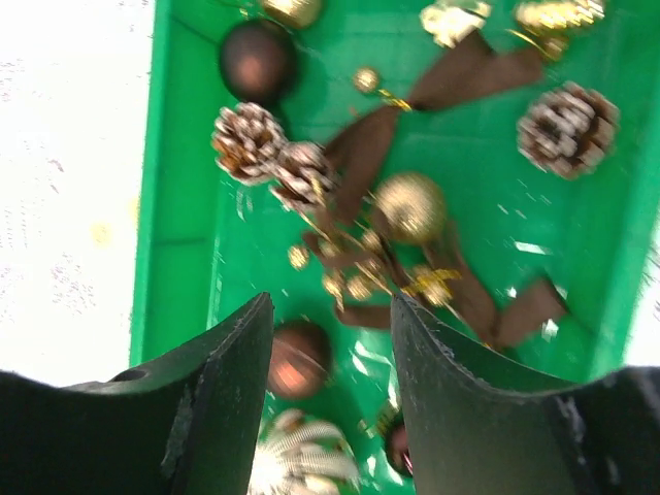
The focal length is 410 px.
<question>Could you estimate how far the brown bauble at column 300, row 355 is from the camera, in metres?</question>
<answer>Seen from the camera, the brown bauble at column 300, row 355 lies at a depth of 0.224 m.</answer>
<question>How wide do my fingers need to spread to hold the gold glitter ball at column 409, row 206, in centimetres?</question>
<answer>The width across the gold glitter ball at column 409, row 206 works out to 3.2 cm.</answer>
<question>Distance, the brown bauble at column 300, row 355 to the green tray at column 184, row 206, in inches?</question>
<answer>The direct distance between the brown bauble at column 300, row 355 and the green tray at column 184, row 206 works out to 4.5 in.</answer>
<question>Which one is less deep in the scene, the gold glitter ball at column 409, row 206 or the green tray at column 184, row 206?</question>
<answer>Depth-wise, of the gold glitter ball at column 409, row 206 and the green tray at column 184, row 206, the nearer is the gold glitter ball.</answer>
